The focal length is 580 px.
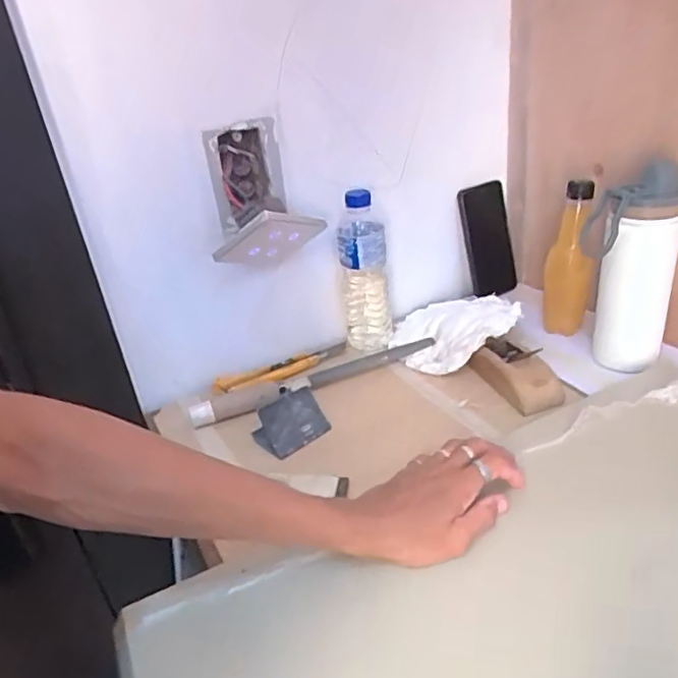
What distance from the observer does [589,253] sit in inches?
26.01

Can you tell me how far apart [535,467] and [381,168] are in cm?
48.1

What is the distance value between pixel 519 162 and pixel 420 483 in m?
0.727

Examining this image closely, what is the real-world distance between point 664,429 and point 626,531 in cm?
14.1

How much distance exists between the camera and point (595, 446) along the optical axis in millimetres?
547

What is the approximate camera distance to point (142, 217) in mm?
649

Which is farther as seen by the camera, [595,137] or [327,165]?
[595,137]

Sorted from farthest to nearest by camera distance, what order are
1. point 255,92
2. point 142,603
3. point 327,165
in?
point 327,165 → point 255,92 → point 142,603

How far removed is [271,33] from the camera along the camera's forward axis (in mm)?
619

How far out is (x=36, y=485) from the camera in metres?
0.347

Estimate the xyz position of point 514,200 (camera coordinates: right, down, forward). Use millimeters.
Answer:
(285, -225, 942)

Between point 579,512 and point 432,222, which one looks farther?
point 432,222

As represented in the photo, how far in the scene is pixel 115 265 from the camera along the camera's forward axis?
2.217ft

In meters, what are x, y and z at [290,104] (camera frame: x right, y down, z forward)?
(-0.062, -0.299, 0.741)

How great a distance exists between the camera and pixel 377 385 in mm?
722

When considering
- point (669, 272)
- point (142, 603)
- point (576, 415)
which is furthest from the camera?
point (669, 272)

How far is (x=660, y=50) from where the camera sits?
752 millimetres

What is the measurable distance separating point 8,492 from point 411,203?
664mm

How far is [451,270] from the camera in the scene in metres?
0.914

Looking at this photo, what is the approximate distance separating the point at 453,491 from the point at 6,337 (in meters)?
0.463

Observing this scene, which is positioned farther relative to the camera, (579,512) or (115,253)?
(115,253)

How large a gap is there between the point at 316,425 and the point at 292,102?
405mm

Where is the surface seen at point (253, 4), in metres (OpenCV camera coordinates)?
(-0.086, -0.340, 0.590)
